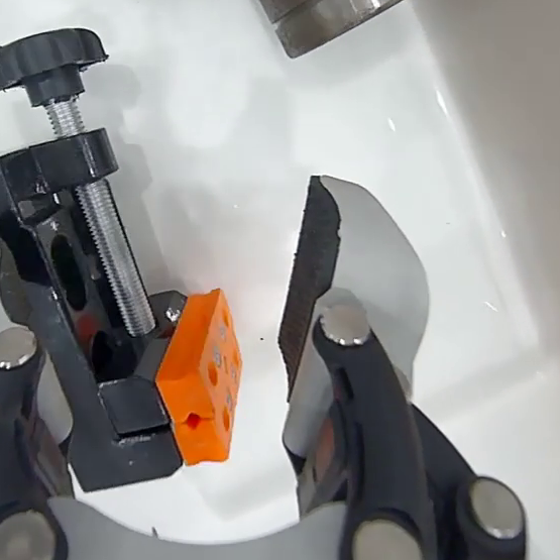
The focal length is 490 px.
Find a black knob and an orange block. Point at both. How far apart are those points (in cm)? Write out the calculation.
Black knob: pixel (45, 62), depth ≈ 12.2 cm
Orange block: pixel (198, 379), depth ≈ 13.3 cm
Difference across the image ≈ 9.2 cm
Depth difference = 13.3 − 12.2 = 1.1 cm
Distance = √(difference across the image² + depth difference²) = √(9.2² + 1.1²) = 9.3 cm
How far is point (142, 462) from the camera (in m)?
0.144
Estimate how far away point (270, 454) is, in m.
0.216
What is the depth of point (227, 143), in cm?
17.8
